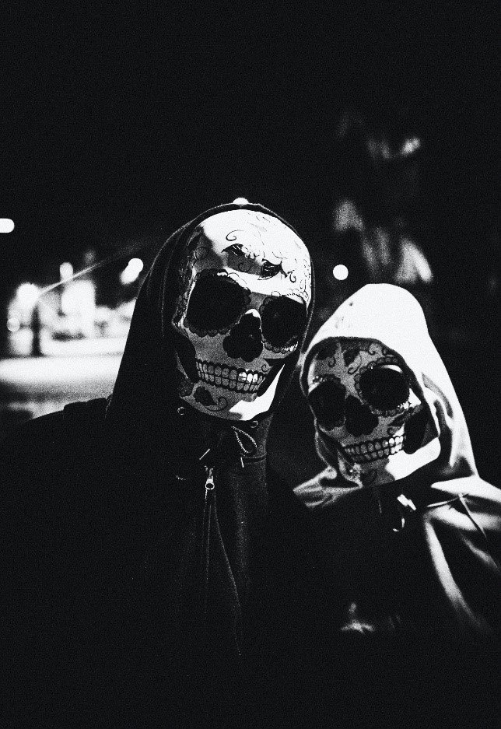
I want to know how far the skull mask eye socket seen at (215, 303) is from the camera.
84.8 cm
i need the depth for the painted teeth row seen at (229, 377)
84.8 cm
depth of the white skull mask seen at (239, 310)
84.8 cm
